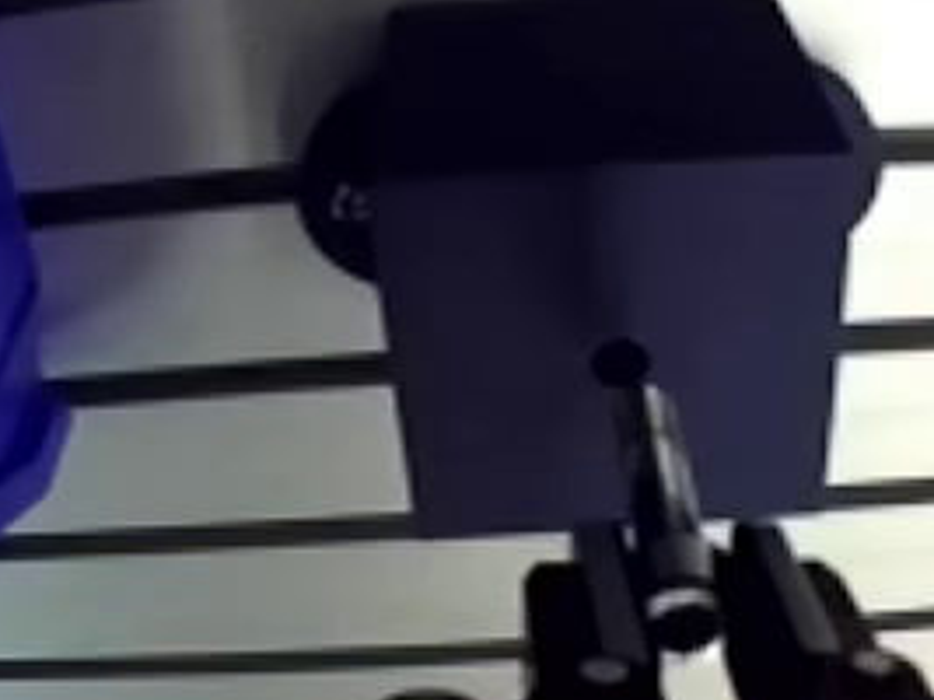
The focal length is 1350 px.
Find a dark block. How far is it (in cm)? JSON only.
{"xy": [624, 187], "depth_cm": 19.7}
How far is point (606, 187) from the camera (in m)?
0.197
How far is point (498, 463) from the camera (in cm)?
23.1
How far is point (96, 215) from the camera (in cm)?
28.5
